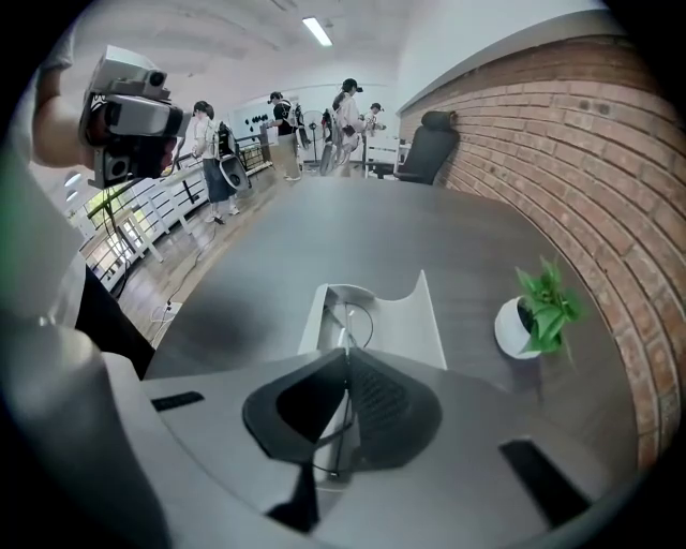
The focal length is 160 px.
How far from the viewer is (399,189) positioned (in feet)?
1.416

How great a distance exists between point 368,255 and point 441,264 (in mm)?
104

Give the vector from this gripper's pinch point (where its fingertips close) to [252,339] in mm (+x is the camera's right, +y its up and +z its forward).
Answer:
(-87, -16, 30)

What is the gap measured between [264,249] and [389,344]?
217 mm

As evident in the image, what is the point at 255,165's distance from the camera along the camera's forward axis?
3.615 meters

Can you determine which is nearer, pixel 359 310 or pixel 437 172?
pixel 359 310

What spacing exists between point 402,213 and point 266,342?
32.0cm

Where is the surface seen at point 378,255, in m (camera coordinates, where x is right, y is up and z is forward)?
(0.042, 0.018, 0.220)

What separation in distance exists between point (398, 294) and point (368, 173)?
193.1 centimetres

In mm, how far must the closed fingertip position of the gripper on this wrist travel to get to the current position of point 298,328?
59

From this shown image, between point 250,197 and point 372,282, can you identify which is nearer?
point 372,282

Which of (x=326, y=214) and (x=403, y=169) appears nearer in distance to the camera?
(x=326, y=214)

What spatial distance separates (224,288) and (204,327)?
5.5 cm

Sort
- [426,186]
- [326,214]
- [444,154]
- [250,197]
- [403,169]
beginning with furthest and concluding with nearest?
[250,197] > [403,169] > [444,154] > [426,186] > [326,214]

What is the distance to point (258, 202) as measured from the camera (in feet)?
7.436

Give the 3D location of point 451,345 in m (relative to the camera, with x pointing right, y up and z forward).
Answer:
(0.098, -0.074, 0.131)

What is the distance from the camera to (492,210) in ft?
1.265

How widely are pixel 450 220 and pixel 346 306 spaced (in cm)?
30.2

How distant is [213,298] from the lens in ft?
0.544

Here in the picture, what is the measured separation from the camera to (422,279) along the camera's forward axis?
0.130 metres

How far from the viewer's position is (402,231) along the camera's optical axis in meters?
0.267

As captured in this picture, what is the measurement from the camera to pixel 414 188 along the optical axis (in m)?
0.448

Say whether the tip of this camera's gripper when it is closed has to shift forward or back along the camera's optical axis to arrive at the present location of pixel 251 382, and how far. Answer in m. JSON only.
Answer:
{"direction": "back", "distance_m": 0.053}

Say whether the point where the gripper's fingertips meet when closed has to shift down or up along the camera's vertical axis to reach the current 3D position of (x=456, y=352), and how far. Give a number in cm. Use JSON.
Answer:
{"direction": "down", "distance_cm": 2.6}

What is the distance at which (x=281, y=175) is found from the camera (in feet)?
11.163

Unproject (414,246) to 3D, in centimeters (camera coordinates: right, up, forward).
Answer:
(10.1, 3.5, 23.8)

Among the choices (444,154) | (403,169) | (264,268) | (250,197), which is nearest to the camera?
(264,268)
